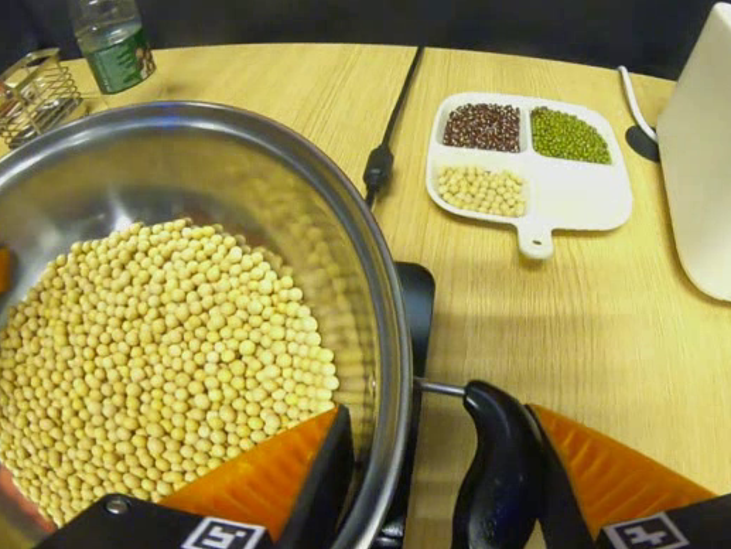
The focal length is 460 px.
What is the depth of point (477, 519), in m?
0.091
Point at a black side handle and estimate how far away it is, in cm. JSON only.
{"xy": [485, 495], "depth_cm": 9.7}
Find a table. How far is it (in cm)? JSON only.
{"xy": [655, 382], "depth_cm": 23.4}
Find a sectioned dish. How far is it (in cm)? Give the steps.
Position in the image: (530, 163)
Edge pixels: (424, 166), (631, 188)
Span in pixels = √((631 − 424)² + (188 − 166)²) = 208 px
True span ≈ 16.0 cm
Depth = focal length × true span ÷ span in pixels = 460 × 16.0 ÷ 208 = 35.4 cm
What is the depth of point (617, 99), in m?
0.439
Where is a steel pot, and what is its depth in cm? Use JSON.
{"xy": [146, 170], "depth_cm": 19.8}
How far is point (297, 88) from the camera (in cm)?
44.7
